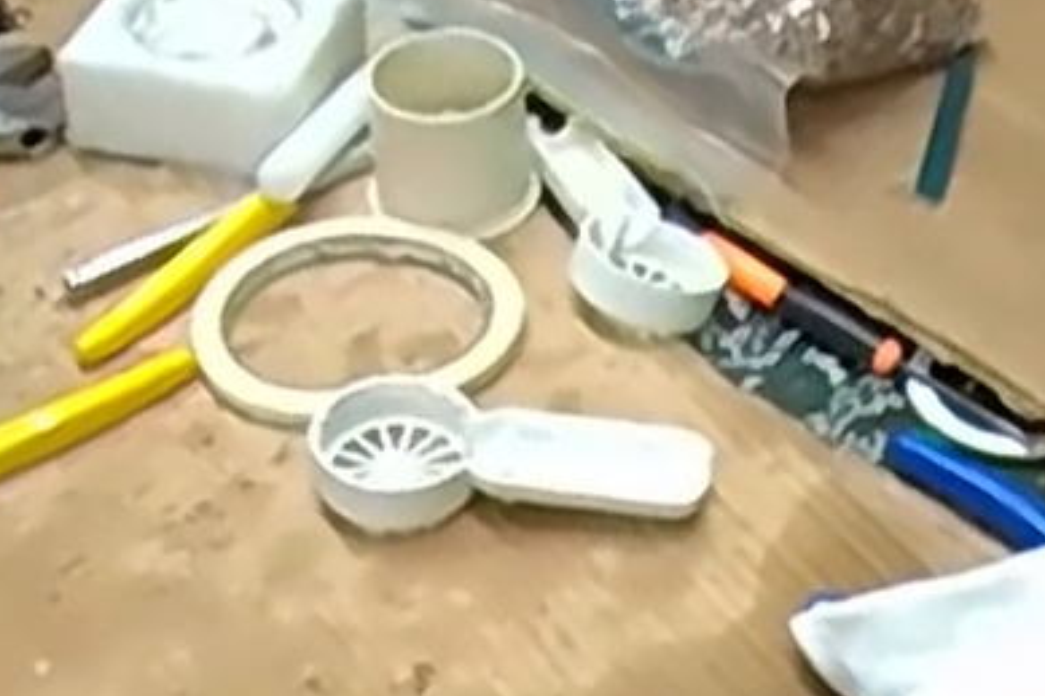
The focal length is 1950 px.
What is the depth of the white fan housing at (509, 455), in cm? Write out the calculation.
Endpoints: (308, 455), (713, 455)
True size ≈ 11.7 cm
Size in the image = 713 - 308 = 405 px
Distance from the camera = focal length * true size / size in the image = 1950 * 11.7 / 405 = 56.3 cm
